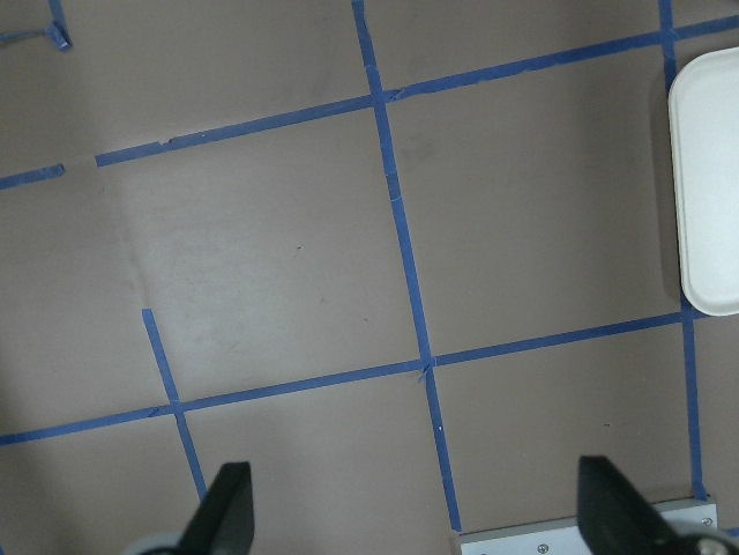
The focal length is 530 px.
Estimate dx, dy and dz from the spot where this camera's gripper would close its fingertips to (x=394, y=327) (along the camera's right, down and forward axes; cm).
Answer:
(0.6, -1.0, 33.4)

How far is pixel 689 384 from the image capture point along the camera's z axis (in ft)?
1.640

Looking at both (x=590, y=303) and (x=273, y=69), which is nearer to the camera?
(x=273, y=69)

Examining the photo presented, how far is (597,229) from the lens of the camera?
0.468m

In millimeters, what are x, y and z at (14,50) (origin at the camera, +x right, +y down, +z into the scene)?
(-304, -187, 444)

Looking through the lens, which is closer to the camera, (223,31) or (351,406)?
(223,31)

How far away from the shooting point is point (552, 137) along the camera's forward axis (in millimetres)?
450

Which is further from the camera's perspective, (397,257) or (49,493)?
(49,493)

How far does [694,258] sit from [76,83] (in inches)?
21.79

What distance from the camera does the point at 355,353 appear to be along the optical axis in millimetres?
501

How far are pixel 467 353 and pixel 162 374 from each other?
0.291 m

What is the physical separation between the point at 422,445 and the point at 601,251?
0.814 ft

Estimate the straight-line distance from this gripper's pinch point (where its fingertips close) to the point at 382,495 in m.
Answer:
0.411

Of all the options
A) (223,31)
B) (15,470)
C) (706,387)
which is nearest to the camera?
(223,31)

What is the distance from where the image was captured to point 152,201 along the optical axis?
47.1cm

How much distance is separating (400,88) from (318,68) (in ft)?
0.229

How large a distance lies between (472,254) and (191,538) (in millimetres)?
393

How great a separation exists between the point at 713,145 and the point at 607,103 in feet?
0.317

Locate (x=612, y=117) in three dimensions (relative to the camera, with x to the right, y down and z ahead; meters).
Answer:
(0.197, -0.131, 0.445)

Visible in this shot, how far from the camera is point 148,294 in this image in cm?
49.2

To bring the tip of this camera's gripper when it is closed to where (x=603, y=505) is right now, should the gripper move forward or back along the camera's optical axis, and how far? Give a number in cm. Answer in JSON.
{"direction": "back", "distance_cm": 3.1}

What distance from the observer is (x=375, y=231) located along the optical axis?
0.473 m

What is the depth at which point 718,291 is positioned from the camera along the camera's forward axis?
47.6cm

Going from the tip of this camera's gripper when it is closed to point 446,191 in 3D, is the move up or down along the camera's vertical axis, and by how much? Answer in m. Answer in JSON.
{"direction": "up", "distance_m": 0.132}

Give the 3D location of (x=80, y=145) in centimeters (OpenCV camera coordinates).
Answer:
(-25.7, -11.1, 46.1)

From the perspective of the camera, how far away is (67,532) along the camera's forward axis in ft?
1.831

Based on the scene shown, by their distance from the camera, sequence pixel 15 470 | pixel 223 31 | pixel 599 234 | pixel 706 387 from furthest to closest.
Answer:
pixel 15 470 > pixel 706 387 > pixel 599 234 > pixel 223 31
